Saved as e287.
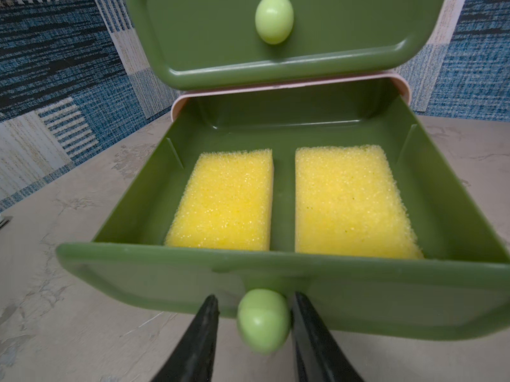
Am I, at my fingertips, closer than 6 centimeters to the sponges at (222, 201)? nope
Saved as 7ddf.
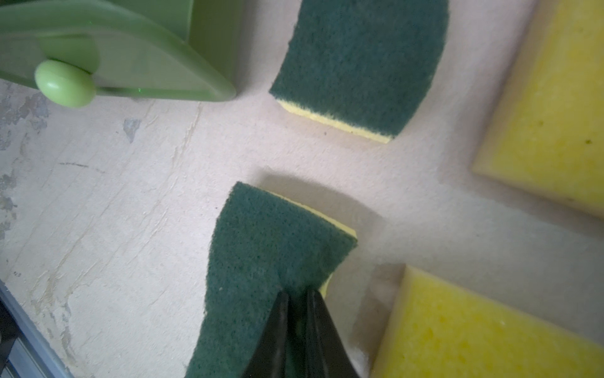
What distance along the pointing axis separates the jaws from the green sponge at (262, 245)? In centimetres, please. 1.9
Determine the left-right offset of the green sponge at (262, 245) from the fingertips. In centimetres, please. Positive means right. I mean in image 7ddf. -1.9
